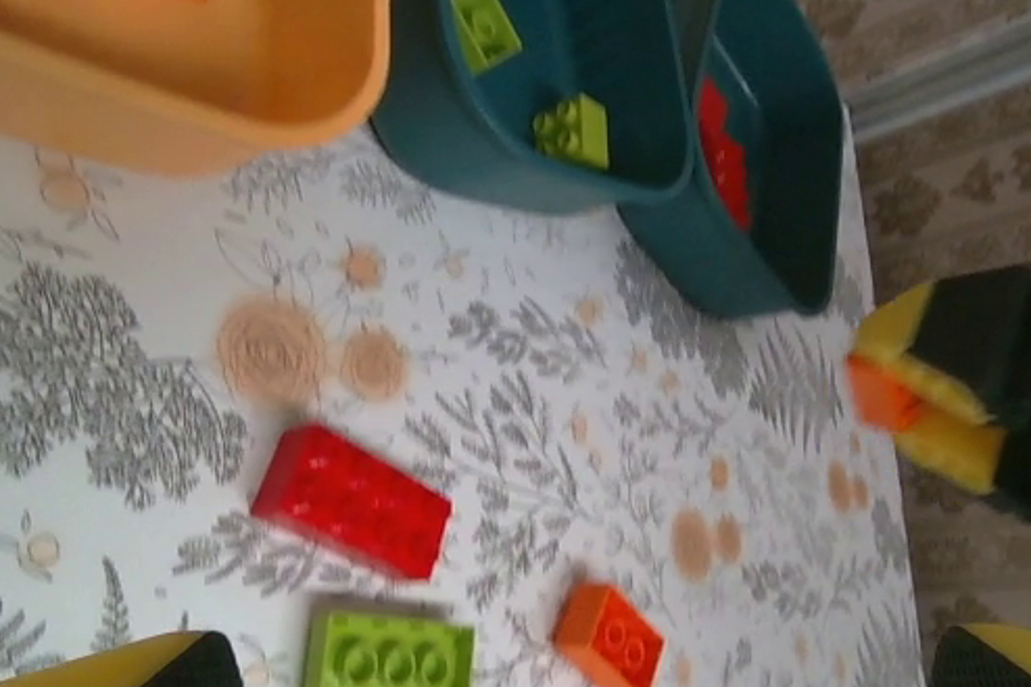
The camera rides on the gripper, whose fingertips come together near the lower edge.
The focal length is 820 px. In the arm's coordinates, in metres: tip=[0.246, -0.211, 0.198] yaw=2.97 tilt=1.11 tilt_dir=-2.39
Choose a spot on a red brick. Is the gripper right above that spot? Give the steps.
Red brick: pixel (349, 500)
Going straight down, the gripper lands at: (23, 666)
Gap right in the picture ~ 0.080 m
Gap up in the picture ~ 0.050 m
Picture right, in the arm's axes = (cos(yaw), sin(yaw)) = (cos(2.97), sin(2.97)) = (-0.985, 0.171)
Picture up, in the arm's axes = (-sin(yaw), cos(yaw)) = (-0.171, -0.985)
Move = gap right * picture right + gap up * picture up = 0.080 * (-0.985, 0.171) + 0.050 * (-0.171, -0.985) = (-0.087, -0.036) m
Target = tip + move = (0.246, -0.211) + (-0.087, -0.036) = (0.159, -0.247) m
Distance to move = sqrt((-0.087)**2 + (-0.036)**2) = 0.094 m
Lined up (within 0.02 m)? 0.094 >= 0.02, so no
